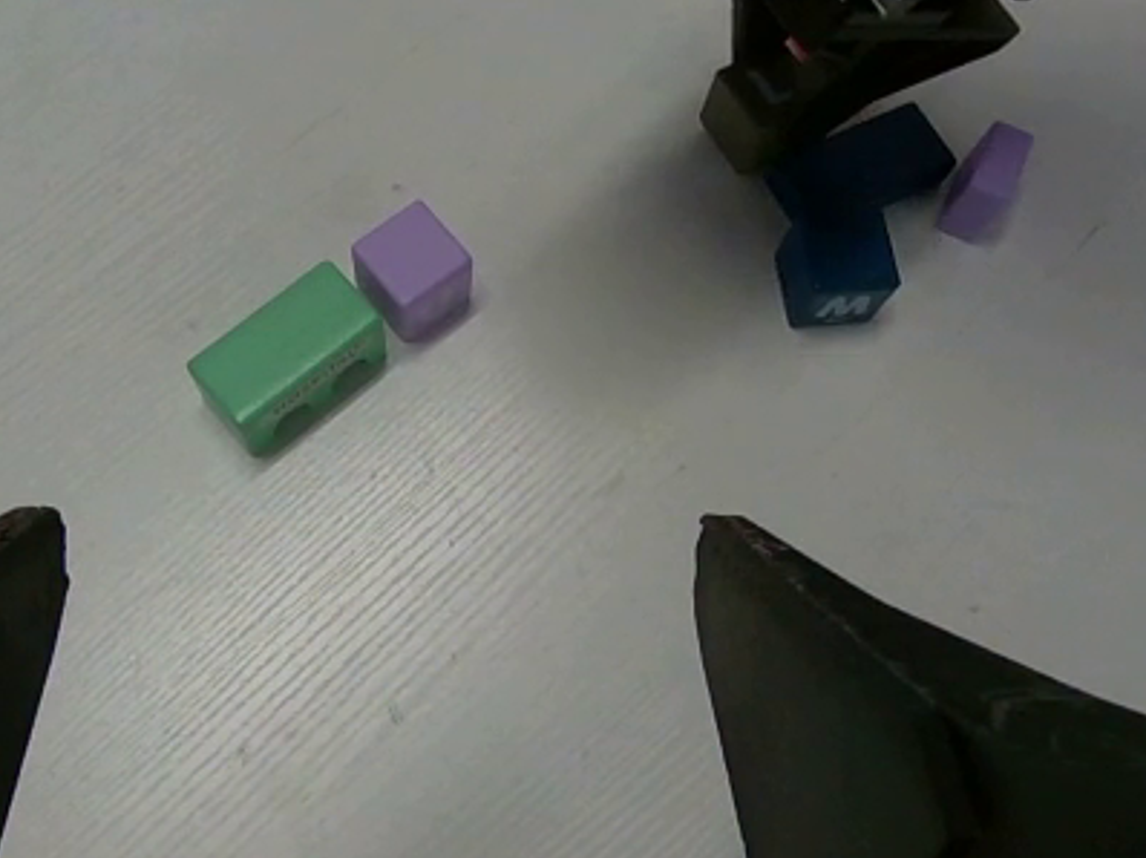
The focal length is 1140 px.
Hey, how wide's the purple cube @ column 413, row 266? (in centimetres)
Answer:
3.4 cm
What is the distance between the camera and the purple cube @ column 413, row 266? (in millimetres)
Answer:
372 mm
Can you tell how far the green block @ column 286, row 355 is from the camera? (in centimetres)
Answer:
36.4 cm
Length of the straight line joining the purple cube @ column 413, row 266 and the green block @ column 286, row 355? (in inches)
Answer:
2.0 in
